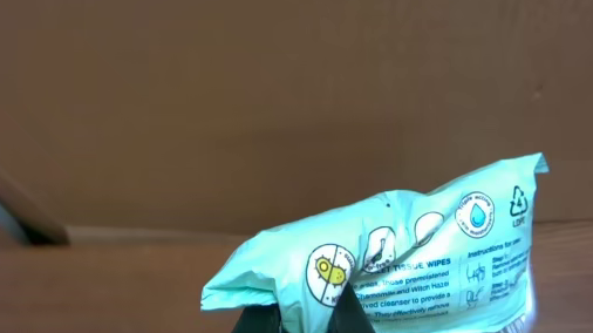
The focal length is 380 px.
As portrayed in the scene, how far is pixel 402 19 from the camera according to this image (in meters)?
0.320

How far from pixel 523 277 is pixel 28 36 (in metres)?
0.447

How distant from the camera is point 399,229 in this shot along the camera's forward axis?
93mm

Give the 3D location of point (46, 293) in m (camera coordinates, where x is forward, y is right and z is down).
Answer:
(0.555, -0.366, 0.186)

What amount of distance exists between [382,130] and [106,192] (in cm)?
40.0

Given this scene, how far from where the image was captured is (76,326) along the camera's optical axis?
0.511 metres

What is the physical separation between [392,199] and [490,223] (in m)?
0.027

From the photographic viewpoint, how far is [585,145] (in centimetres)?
41.3

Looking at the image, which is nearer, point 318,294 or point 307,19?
point 318,294

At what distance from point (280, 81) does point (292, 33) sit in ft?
0.176

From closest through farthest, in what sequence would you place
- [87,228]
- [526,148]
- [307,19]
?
[307,19] < [526,148] < [87,228]

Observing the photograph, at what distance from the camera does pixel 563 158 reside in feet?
1.405

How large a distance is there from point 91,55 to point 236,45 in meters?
0.150

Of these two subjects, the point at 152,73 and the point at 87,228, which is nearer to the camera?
the point at 152,73

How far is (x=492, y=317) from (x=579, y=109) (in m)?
0.371

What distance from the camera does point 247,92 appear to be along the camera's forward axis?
15.46 inches

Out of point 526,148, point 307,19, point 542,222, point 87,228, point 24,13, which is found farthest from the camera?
point 87,228

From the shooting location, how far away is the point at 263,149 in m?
0.454

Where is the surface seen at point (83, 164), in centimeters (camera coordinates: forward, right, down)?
(51.1, -28.5, -0.2)

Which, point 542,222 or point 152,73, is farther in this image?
point 542,222

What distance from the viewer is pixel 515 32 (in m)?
0.322

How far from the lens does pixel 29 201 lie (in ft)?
1.928

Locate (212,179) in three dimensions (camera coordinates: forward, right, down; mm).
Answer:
(507, -111, 18)
